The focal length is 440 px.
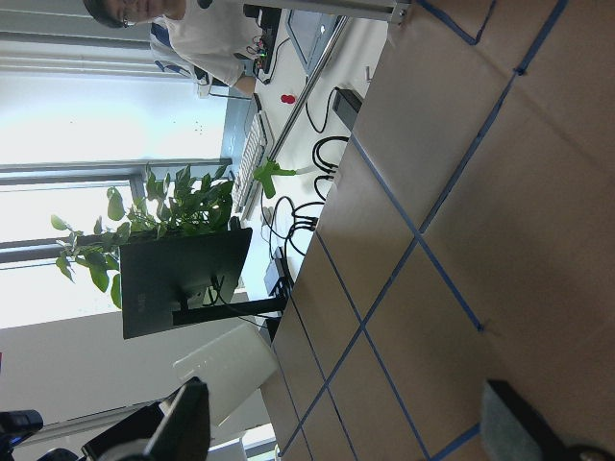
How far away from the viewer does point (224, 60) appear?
63.20 inches

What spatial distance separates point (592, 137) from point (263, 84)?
1.067 m

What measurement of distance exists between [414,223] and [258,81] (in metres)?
0.907

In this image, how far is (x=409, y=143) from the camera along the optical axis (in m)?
0.630

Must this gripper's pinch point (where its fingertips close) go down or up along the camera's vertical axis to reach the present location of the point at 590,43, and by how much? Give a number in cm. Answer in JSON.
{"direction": "up", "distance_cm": 22.4}

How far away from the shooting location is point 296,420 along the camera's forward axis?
3.834 ft

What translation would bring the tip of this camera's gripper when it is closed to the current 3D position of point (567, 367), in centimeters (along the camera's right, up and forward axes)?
(24.5, -8.0, 28.5)

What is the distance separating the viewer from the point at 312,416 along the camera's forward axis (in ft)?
3.506

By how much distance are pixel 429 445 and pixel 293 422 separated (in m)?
0.611

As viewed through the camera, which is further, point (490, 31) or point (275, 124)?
point (275, 124)

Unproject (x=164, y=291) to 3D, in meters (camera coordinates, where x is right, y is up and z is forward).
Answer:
(-0.389, -0.167, 1.170)

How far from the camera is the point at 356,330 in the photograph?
825 millimetres

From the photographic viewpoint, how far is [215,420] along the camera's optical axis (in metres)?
0.501

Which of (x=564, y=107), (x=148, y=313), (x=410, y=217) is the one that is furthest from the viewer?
(x=148, y=313)

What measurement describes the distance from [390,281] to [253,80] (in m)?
1.134

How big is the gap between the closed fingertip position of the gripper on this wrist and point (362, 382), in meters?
0.706

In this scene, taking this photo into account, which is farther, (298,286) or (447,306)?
(298,286)

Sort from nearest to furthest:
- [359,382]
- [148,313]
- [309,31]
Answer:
[359,382] < [309,31] < [148,313]

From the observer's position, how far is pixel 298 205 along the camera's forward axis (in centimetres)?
116.6

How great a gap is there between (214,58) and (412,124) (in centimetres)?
118.3

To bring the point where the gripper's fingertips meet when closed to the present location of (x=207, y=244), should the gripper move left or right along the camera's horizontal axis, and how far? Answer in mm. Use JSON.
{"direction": "left", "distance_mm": 272}

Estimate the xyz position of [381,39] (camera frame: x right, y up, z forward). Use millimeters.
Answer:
(121, 331, 780)

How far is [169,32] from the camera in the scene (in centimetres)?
150.9

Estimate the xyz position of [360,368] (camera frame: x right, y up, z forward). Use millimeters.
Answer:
(89, -261, 826)

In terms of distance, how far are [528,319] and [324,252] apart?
0.482 m

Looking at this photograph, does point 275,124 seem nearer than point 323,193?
No

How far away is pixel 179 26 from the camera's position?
4.840 ft
